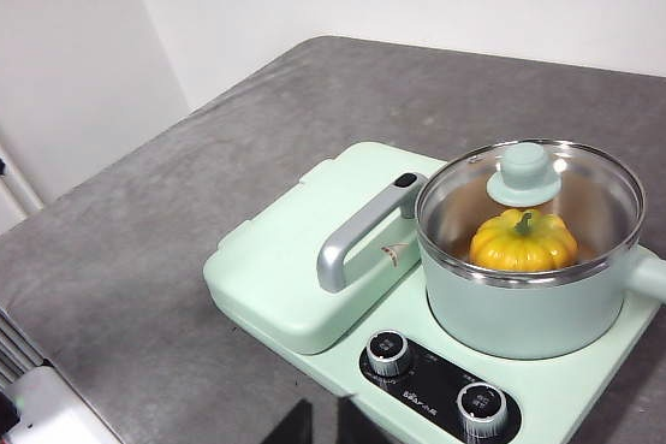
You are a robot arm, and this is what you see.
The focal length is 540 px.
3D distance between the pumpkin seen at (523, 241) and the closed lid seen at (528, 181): 7.0 cm
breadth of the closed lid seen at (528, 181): 9.8 cm
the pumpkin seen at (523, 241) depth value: 42.7 cm
